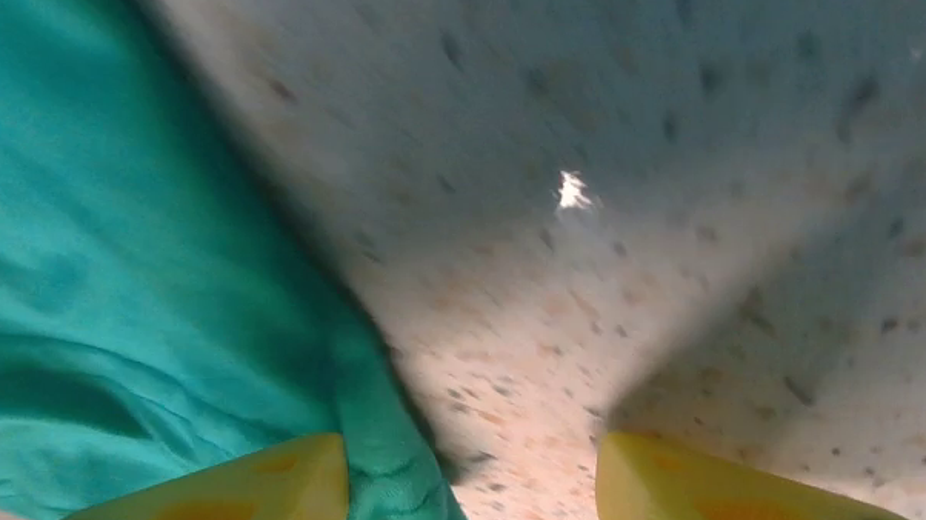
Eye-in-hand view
the cloth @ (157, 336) horizontal side vs hand: left
estimated depth of the cloth (inches): 4
